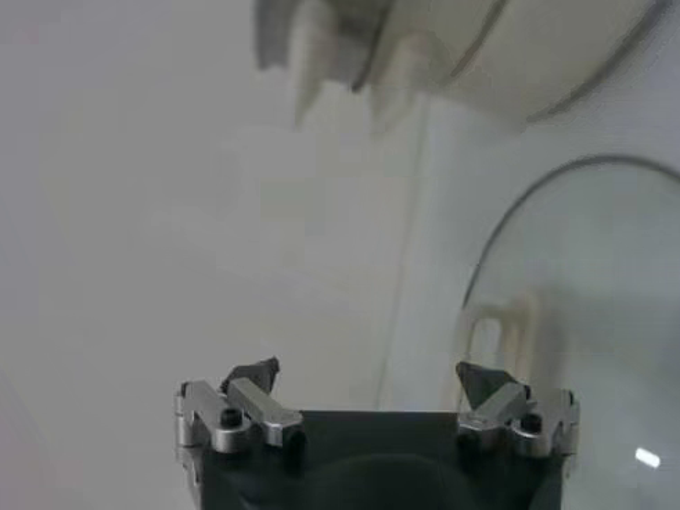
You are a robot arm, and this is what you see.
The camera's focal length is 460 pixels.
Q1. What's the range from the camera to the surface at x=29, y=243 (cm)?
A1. 60.5 centimetres.

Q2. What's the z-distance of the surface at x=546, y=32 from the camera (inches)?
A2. 10.4 inches.

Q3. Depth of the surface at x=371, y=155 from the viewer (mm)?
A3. 656 millimetres.

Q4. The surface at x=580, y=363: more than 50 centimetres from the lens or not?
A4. Nope.

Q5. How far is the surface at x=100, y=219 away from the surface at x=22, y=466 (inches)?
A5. 13.6 inches.

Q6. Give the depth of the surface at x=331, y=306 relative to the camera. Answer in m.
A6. 0.657 metres.

